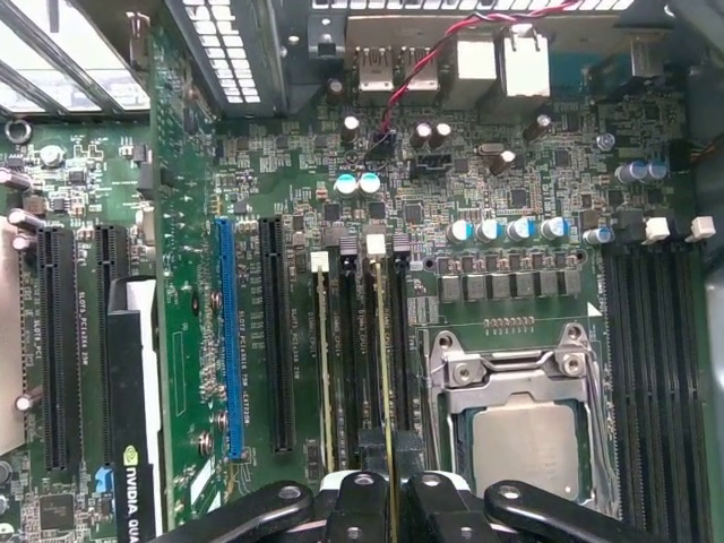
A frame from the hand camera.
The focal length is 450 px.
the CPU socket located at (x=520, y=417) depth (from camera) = 0.180 m.
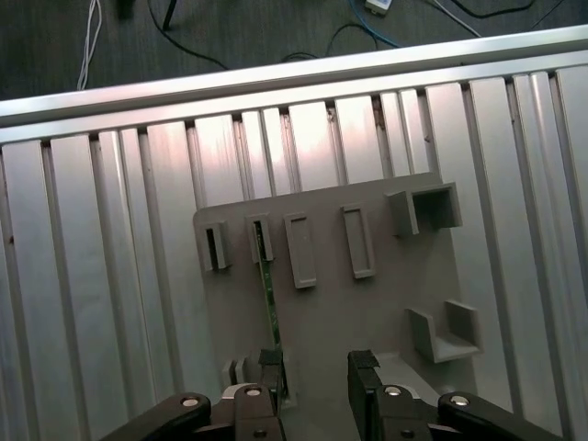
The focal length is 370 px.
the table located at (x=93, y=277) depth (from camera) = 0.296 m.
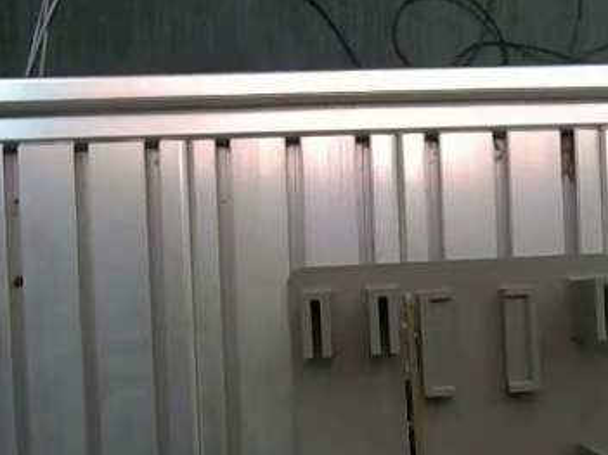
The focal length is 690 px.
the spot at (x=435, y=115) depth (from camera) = 0.399 m.
